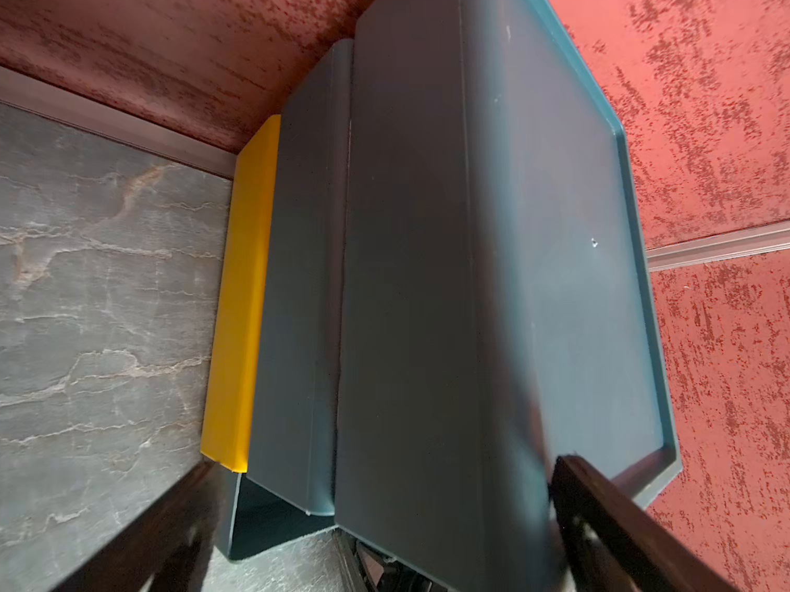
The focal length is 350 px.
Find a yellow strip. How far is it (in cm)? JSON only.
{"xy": [244, 261], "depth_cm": 22.0}
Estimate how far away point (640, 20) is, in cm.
19.4
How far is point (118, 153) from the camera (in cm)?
22.8
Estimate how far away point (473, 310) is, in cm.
9.4
